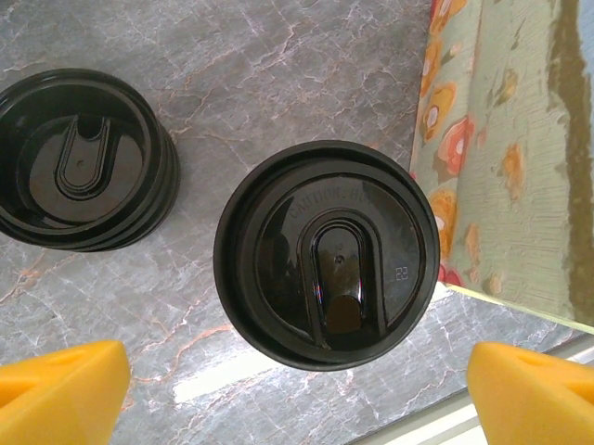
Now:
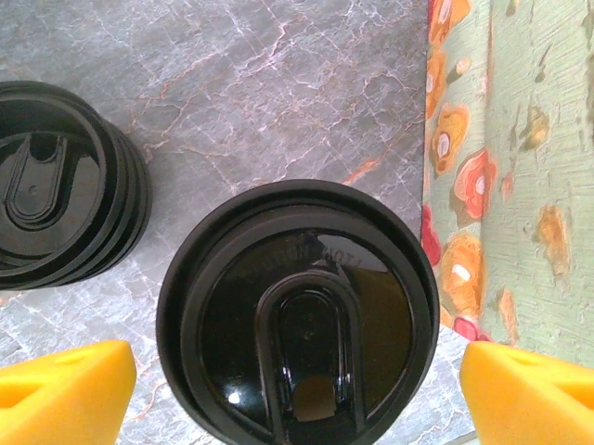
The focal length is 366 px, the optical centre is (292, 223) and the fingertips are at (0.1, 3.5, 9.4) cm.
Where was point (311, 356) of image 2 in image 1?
[341, 278]
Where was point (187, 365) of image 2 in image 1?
[245, 285]
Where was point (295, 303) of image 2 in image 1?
[327, 235]
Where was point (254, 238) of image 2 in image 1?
[297, 181]
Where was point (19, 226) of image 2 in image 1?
[66, 196]
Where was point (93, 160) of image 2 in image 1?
[132, 139]
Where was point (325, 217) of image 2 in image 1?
[349, 164]
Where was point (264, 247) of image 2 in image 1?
[304, 189]
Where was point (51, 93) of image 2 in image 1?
[99, 79]
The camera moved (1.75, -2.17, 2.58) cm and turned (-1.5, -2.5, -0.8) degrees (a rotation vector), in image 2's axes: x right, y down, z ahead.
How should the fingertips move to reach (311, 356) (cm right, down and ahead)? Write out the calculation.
In image 1: (341, 278)
Lens distortion: small
Without the rotation = (341, 278) rotated by (1.5, 2.5, 0.8) degrees = (356, 269)
Disparity in y = 269 - 356 = -87 px
Pixels from centre = 269 - 223 = 46 px
Depth = (focal length × move down - pixels from centre × move ahead) / disparity = (366 × (-2.17) - 46 × 2.58) / (-87) = (-794.22 - 118.68) / (-87) = -912.9 / (-87) = 10.5 cm
Right of the camera = (x - centre x) × depth / focal length = (311 - 292) × 10.5 / 366 = 0.5 cm
Down from the camera = (y - centre y) × depth / focal length = (356 - 223) × 10.5 / 366 = 3.8 cm
From the fingertips = (right, down, depth) - fingertips = (0.5, 3.8, 10.5) - (0.1, 3.5, 9.4) = (0.4, 0.3, 1.1) cm
Between the fingers? maybe
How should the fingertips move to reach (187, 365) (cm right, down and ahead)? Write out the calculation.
In image 1: (245, 285)
Lens distortion: small
Without the rotation = (245, 285) rotated by (1.5, 2.5, 0.8) degrees = (261, 274)
Disparity in y = 274 - 365 = -91 px
Pixels from centre = 274 - 223 = 51 px
Depth = (focal length × move down - pixels from centre × move ahead) / disparity = (366 × (-2.17) - 51 × 2.58) / (-91) = (-794.22 - 131.58) / (-91) = -925.8 / (-91) = 10.2 cm
Right of the camera = (x - centre x) × depth / focal length = (187 - 292) × 10.2 / 366 = -2.9 cm
Down from the camera = (y - centre y) × depth / focal length = (365 - 223) × 10.2 / 366 = 4.0 cm
From the fingertips = (right, down, depth) - fingertips = (-2.9, 4.0, 10.2) - (0.1, 3.5, 9.4) = (-3.0, 0.5, 0.8) cm
Between the fingers? maybe
